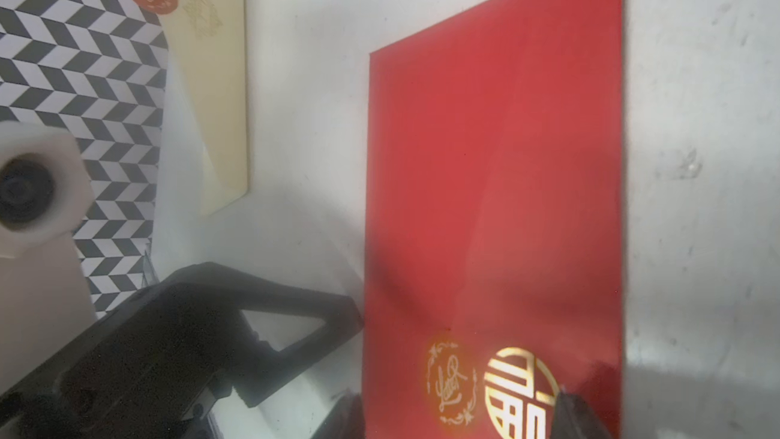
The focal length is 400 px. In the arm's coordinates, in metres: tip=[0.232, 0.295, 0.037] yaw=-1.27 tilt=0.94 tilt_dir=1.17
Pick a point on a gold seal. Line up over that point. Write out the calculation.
Gold seal: at (517, 404)
Spot straight below the gripper: (505, 379)
Offset right in the picture ~ 0.004 m
Offset up in the picture ~ -0.005 m
Picture right, in the arm's axes = (cos(yaw), sin(yaw)) = (cos(-1.27), sin(-1.27)) = (0.296, -0.955)
Picture up, in the arm's axes = (-sin(yaw), cos(yaw)) = (0.955, 0.296)
Move = offset right * picture right + offset up * picture up = 0.004 * (0.296, -0.955) + (-0.005) * (0.955, 0.296) = (-0.004, -0.005) m
Target = tip + move = (0.232, 0.295) + (-0.004, -0.005) = (0.228, 0.290) m
Length of the move = sqrt((-0.004)**2 + (-0.005)**2) = 0.006 m
Already lined up (within 0.02 m)? 0.006 < 0.02, so yes
